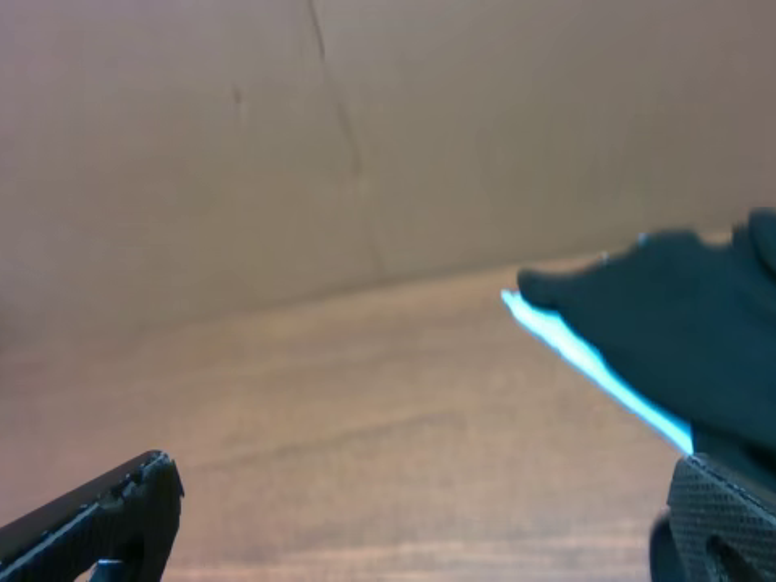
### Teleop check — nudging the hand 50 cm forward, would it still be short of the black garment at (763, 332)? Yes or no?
no

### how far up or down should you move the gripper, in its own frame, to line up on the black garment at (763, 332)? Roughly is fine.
13 cm down.

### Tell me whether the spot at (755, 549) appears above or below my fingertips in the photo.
Below.

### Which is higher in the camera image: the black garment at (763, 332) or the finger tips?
The black garment at (763, 332).

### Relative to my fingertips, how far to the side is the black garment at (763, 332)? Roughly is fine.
26 cm right.

